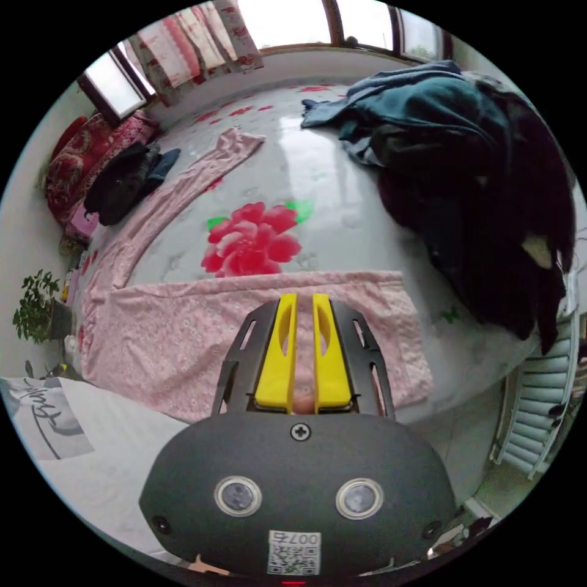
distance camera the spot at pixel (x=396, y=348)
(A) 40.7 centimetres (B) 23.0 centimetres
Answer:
(B) 23.0 centimetres
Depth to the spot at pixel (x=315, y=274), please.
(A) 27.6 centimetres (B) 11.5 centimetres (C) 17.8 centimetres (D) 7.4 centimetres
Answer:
(A) 27.6 centimetres
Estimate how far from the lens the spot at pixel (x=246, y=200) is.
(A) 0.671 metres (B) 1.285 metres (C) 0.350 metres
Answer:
(C) 0.350 metres
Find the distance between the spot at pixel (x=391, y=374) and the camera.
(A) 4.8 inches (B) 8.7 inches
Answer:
(B) 8.7 inches
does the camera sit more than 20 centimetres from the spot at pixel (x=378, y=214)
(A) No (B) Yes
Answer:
(B) Yes
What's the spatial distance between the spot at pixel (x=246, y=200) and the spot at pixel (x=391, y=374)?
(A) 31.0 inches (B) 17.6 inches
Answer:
(B) 17.6 inches
